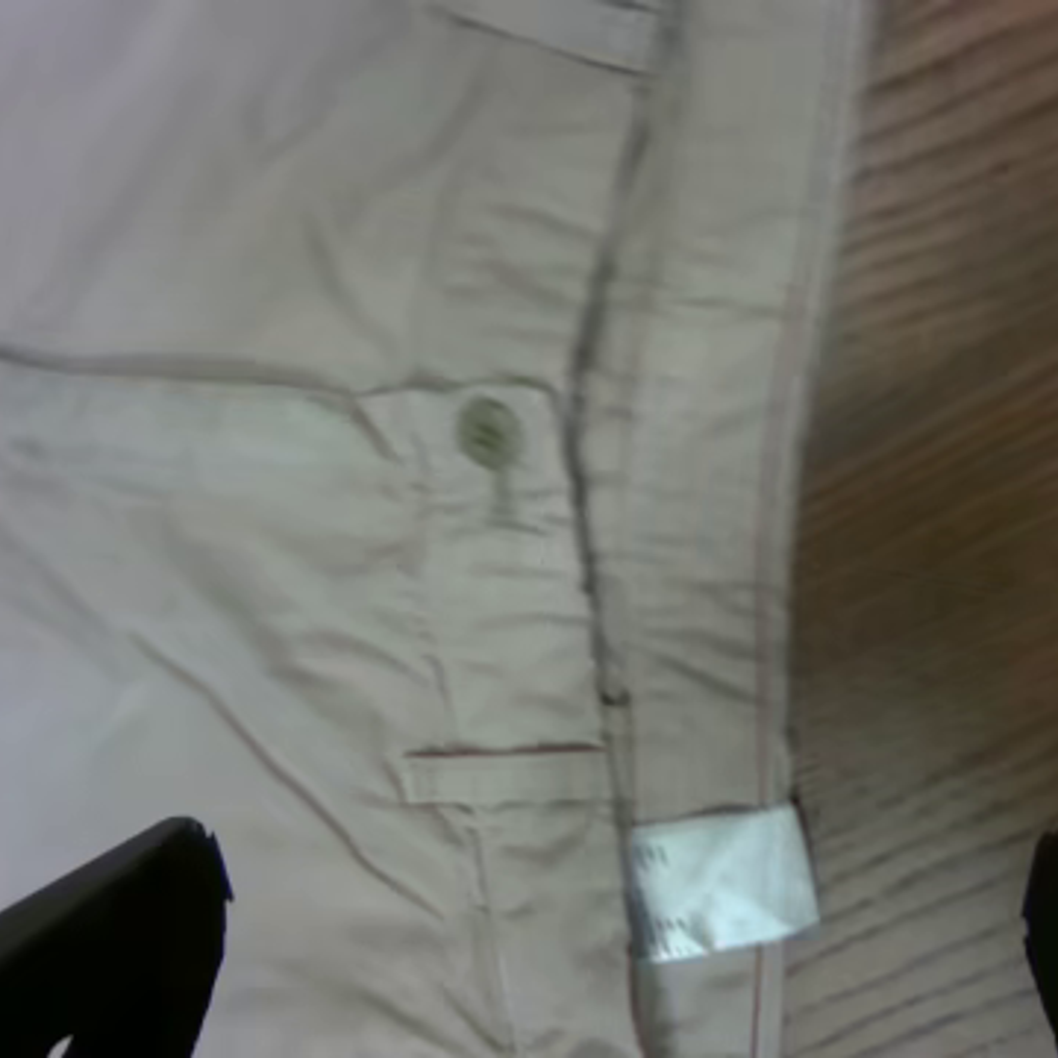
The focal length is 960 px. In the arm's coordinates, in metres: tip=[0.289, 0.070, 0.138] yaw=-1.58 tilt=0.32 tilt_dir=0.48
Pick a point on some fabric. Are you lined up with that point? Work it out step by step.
Fabric: pixel (257, 312)
Spot straight below the gripper: (717, 577)
Error right in the picture ≈ -0.124 m
Error up in the picture ≈ 0.067 m
Picture right, in the arm's axes = (cos(yaw), sin(yaw)) = (cos(-1.58), sin(-1.58)) = (-0.009, -1.000)
Picture up, in the arm's axes = (-sin(yaw), cos(yaw)) = (1.000, -0.009)
Move = error right × picture right + error up × picture up = -0.124 × (-0.009, -1.000) + 0.067 × (1.000, -0.009) = (0.068, 0.123) m
Goal = tip + move = (0.289, 0.070) + (0.068, 0.123) = (0.357, 0.193) m
Distance to move = √(0.068² + 0.123²) = 0.141 m
Lined up (within 0.02 m)? 0.141 ≥ 0.02, so no
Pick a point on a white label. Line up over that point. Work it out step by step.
White label: pixel (721, 865)
Spot straight below the gripper: (717, 577)
Error right in the picture ≈ 0.003 m
Error up in the picture ≈ -0.077 m
Picture right, in the arm's axes = (cos(yaw), sin(yaw)) = (cos(-1.58), sin(-1.58)) = (-0.009, -1.000)
Picture up, in the arm's axes = (-sin(yaw), cos(yaw)) = (1.000, -0.009)
Move = error right × picture right + error up × picture up = 0.003 × (-0.009, -1.000) + (-0.077) × (1.000, -0.009) = (-0.077, -0.002) m
Goal = tip + move = (0.289, 0.070) + (-0.077, -0.002) = (0.212, 0.068) m
Distance to move = √((-0.077)² + (-0.002)²) = 0.077 m
Lined up to begin with (within 0.02 m)? 0.077 ≥ 0.02, so no
